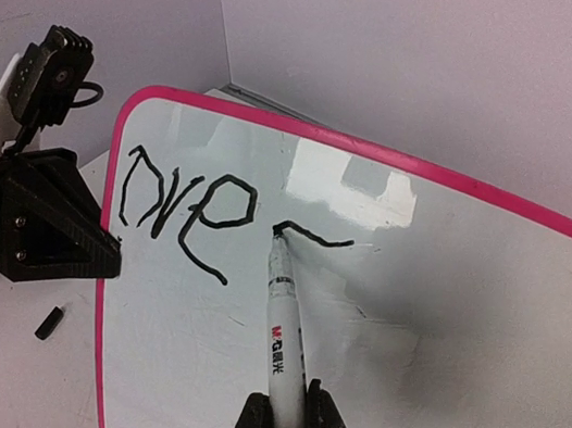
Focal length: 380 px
Question: Determine the additional camera distance of the whiteboard @ 458,327 over the white marker @ 284,334.
A. 0.8 inches
B. 1.4 inches
C. 2.4 inches
Answer: A

Question: Determine the additional camera distance of point 145,299 over point 372,147.
A. 2.1 inches
B. 3.3 inches
C. 5.0 inches
Answer: A

Question: Determine the additional camera distance of point 66,329 over point 335,253.
A. 16.0 inches
B. 30.5 inches
C. 8.4 inches
D. 58.2 inches
Answer: C

Question: Determine the additional camera distance of point 497,109 over point 29,143.
A. 7.2 inches
B. 12.9 inches
Answer: A

Question: Report the depth value at point 535,168.
A. 7.6 inches
B. 14.9 inches
Answer: B

